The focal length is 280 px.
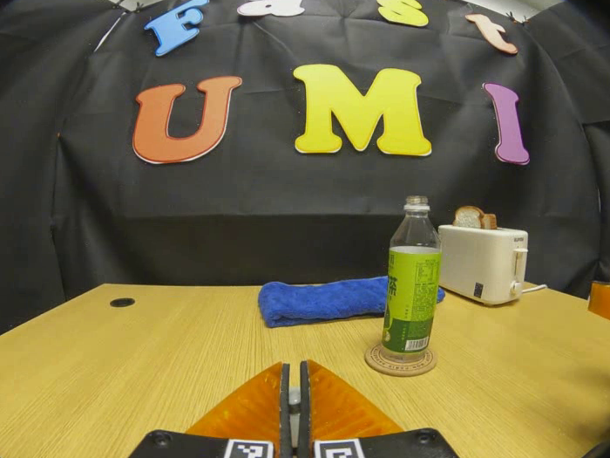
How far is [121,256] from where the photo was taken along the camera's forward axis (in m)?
0.628

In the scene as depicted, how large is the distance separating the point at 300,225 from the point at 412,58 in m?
0.665

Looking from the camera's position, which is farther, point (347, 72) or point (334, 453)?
point (347, 72)

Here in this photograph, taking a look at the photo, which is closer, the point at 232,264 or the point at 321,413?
the point at 321,413

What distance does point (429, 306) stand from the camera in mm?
271

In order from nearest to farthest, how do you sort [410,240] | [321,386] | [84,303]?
[321,386]
[410,240]
[84,303]

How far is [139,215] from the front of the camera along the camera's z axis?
0.616 meters

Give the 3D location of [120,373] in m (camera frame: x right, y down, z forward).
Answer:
(-0.206, 0.179, 0.220)

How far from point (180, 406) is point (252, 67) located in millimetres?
852

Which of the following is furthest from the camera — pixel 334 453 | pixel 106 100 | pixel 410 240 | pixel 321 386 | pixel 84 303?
pixel 106 100

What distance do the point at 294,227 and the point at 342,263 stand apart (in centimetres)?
14.8

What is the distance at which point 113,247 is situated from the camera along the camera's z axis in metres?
0.625

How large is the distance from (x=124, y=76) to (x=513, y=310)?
48.31 inches

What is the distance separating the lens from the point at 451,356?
0.276 m

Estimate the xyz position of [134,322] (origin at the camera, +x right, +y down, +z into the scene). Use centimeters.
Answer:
(-28.4, 17.1, 37.6)

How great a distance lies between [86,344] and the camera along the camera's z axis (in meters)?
0.270

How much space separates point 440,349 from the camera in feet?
0.982

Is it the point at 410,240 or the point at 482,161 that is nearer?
the point at 410,240

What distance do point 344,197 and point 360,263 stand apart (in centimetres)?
17.9

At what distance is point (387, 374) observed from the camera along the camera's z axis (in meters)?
0.252

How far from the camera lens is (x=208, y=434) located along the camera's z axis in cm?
6.8

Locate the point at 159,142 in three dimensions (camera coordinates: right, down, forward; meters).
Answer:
(-0.377, -0.268, 0.633)

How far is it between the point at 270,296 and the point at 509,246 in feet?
1.508
